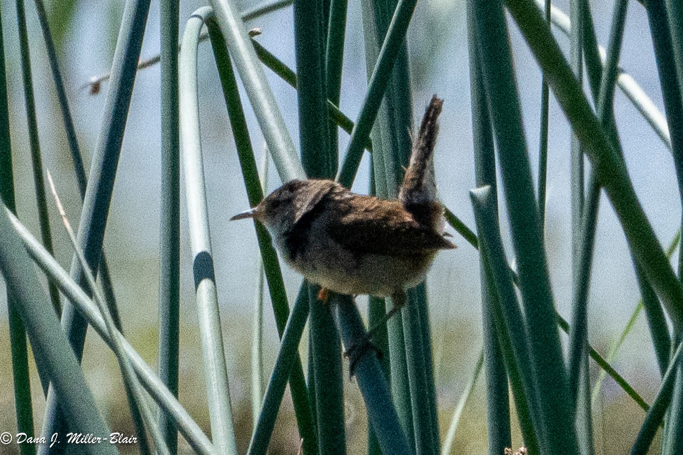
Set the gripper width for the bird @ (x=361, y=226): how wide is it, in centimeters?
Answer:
5.5
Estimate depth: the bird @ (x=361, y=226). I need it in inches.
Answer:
15.2
